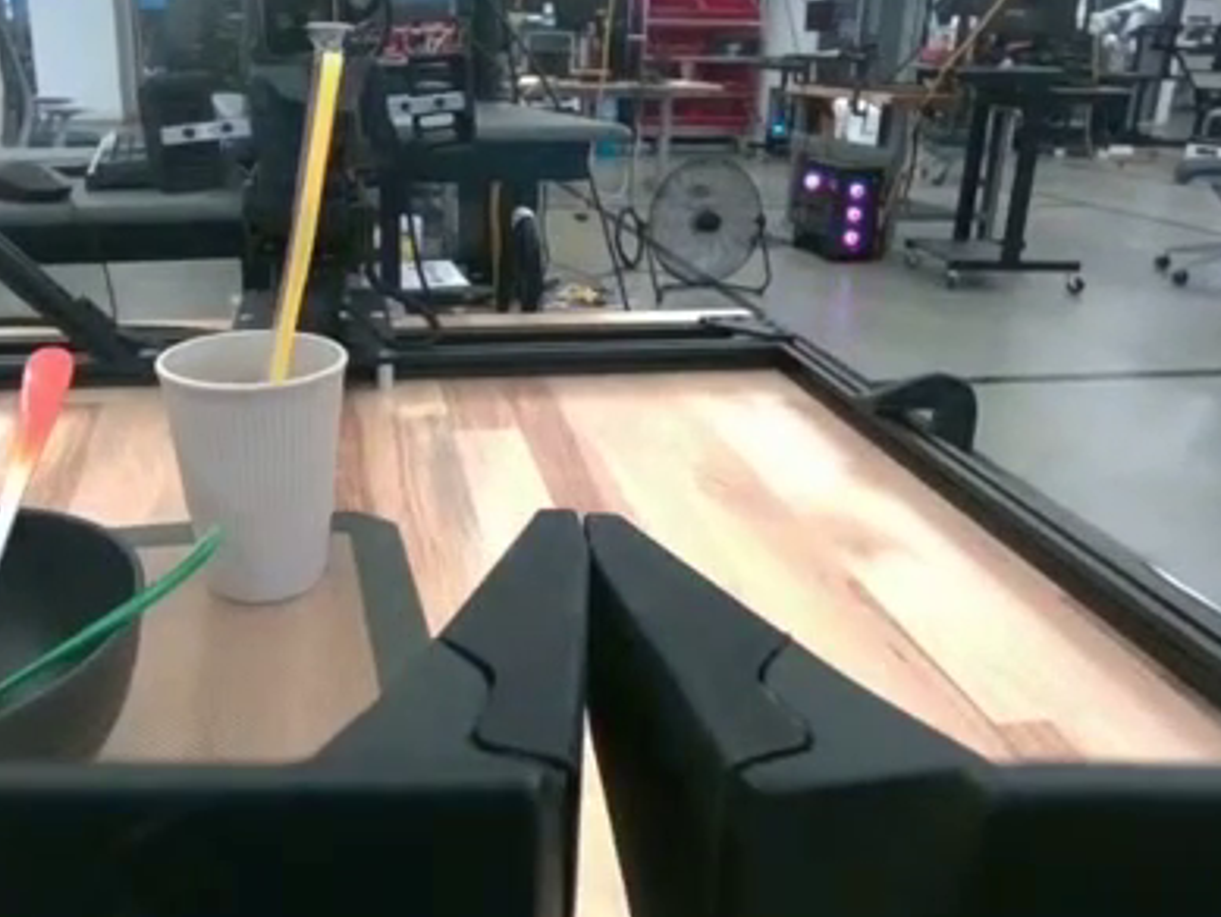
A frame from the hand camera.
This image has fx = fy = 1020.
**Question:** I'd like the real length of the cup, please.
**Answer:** Around 12.4 centimetres, longest side.

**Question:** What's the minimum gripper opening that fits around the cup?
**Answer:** 6.5 centimetres

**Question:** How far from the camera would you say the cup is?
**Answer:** Approximately 41.7 centimetres.

